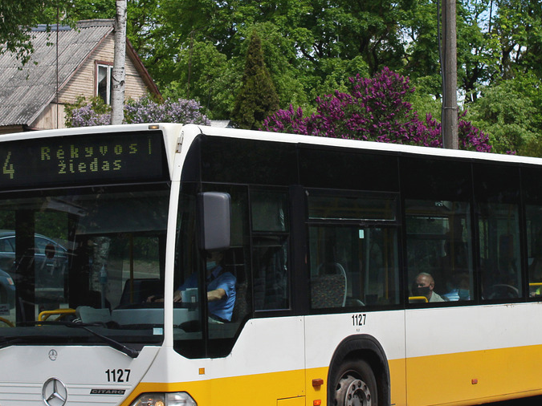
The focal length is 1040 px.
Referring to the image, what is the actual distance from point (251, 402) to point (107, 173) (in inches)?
83.2

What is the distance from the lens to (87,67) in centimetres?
3892

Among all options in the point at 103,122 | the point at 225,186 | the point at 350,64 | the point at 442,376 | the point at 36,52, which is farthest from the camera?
the point at 350,64

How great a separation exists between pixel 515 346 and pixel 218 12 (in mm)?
38515

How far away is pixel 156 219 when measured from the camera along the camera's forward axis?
790 cm

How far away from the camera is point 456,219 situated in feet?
34.8

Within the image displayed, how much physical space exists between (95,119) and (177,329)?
2295 cm

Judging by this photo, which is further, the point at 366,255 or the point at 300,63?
the point at 300,63

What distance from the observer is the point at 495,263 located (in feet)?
36.4

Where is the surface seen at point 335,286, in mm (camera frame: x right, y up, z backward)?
(564, -735, -9161)

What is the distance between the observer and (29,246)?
8.44 meters

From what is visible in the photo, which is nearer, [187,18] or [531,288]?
[531,288]

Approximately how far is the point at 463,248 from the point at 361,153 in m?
1.81

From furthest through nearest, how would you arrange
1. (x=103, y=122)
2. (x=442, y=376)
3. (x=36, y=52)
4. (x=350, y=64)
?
(x=350, y=64) > (x=36, y=52) > (x=103, y=122) > (x=442, y=376)

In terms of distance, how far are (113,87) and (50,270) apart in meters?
10.7

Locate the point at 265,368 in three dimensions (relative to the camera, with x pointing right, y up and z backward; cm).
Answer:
(-4, -132, -837)

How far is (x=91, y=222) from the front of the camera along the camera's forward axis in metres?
8.18

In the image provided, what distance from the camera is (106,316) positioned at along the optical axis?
8.05 m

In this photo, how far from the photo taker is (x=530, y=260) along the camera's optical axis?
38.1 feet

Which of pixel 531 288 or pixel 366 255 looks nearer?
pixel 366 255

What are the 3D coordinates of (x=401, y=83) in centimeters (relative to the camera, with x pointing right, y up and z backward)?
(300, 275, -2381)

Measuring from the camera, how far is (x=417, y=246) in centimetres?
1008

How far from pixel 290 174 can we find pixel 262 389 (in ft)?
5.94
